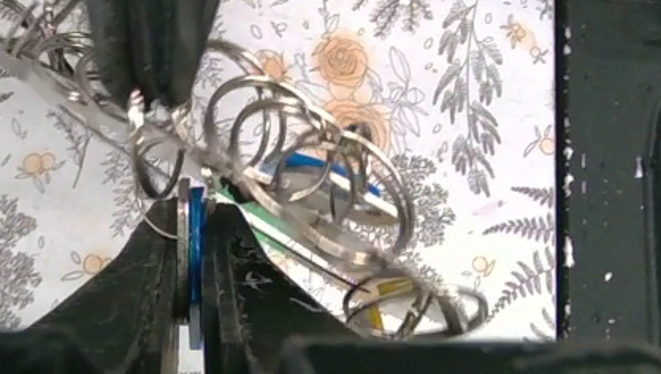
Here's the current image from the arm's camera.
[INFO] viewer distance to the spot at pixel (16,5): 34.0 cm
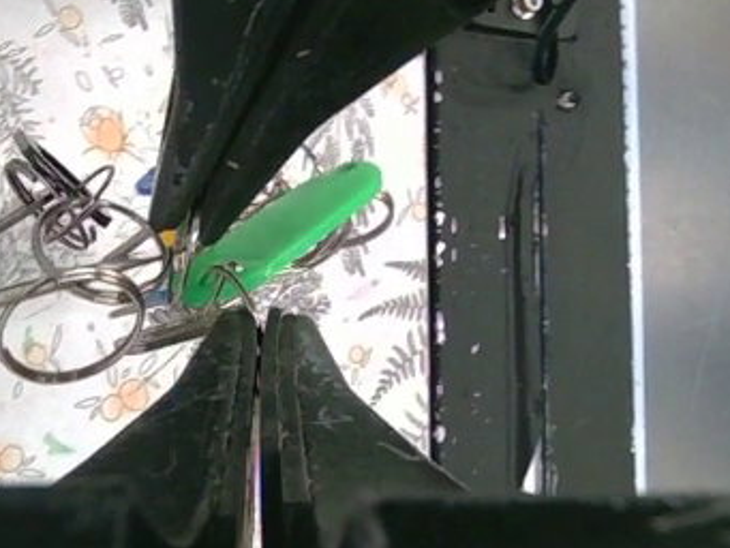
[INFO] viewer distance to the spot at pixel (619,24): 49.5 cm
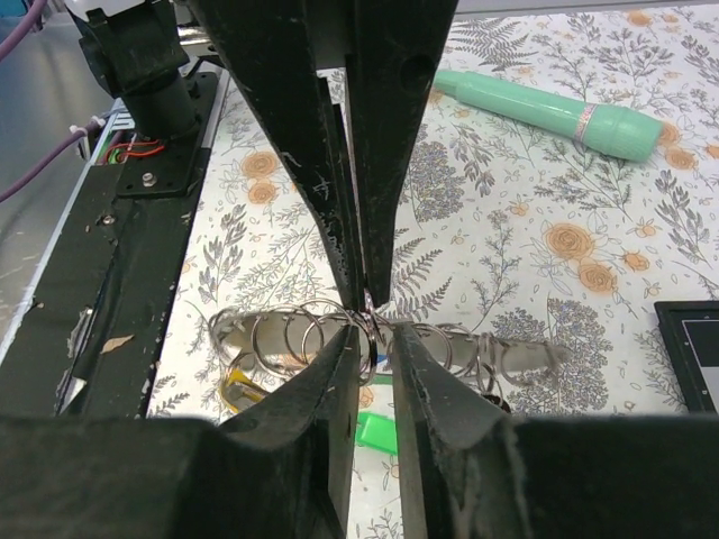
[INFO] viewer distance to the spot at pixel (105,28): 40.0 cm
